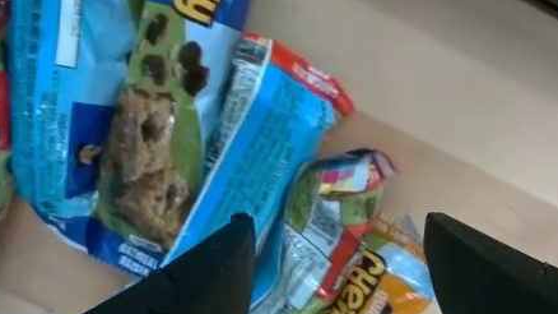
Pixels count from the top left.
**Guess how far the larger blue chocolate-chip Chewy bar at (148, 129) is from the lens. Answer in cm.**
12.3

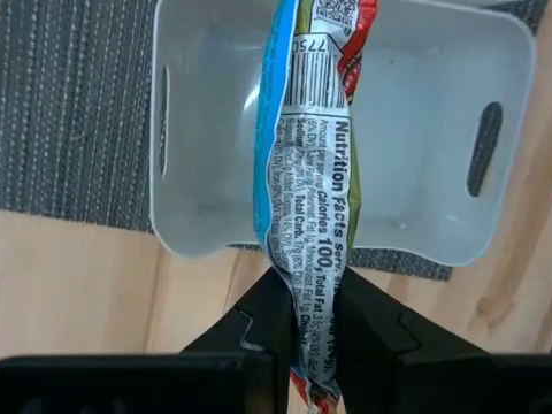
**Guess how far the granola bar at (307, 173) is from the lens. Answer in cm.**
9.0

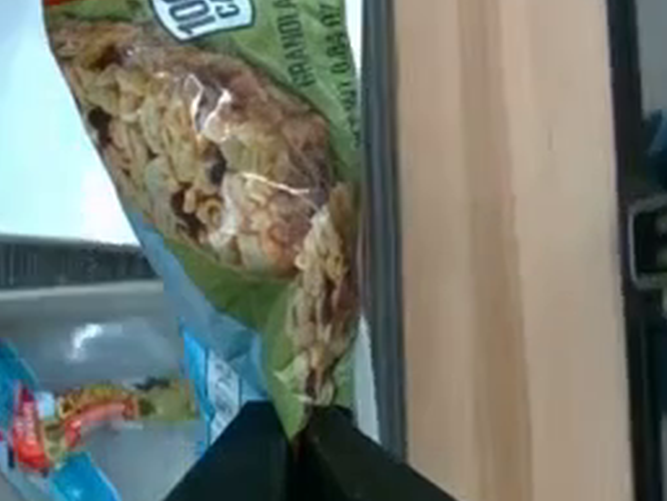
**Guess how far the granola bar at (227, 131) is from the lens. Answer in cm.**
9.2

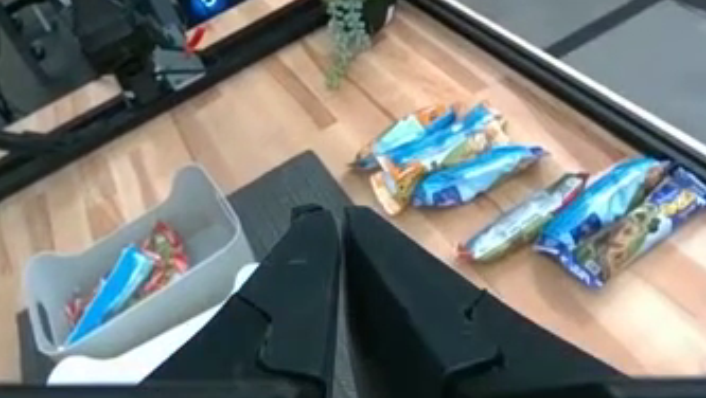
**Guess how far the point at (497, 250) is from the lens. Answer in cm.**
58.2

